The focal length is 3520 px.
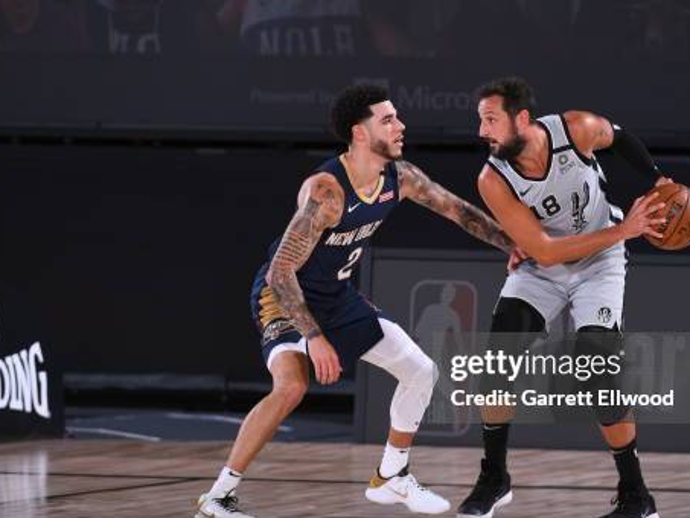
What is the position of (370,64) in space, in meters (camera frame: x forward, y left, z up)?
(30.76, -0.23, 1.70)

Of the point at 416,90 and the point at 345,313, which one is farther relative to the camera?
the point at 416,90

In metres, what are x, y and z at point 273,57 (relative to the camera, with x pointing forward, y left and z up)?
(31.01, 0.63, 1.78)

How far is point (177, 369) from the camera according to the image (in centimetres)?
3278

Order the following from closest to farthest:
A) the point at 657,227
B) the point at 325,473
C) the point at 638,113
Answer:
1. the point at 657,227
2. the point at 325,473
3. the point at 638,113

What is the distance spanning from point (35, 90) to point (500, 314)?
16.0m

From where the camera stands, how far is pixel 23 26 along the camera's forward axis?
31.5 m

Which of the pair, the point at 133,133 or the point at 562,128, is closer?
the point at 562,128

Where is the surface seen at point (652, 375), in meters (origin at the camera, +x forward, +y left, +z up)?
(22.43, -1.96, -0.74)

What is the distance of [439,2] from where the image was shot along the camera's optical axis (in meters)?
30.9

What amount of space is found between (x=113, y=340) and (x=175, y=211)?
53.3 inches

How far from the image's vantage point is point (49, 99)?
31322 mm

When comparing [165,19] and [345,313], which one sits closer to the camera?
[345,313]

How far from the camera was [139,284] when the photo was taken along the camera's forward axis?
33.2 meters

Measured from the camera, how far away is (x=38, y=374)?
24030mm

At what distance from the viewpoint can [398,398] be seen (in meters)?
15.8

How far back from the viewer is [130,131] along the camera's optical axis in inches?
1248

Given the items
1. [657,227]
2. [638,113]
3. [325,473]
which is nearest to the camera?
[657,227]

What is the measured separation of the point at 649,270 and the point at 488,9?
26.7ft

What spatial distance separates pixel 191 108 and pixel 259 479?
41.4 ft

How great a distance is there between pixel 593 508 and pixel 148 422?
11846mm

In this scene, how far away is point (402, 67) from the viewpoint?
101ft

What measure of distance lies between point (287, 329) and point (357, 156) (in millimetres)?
820
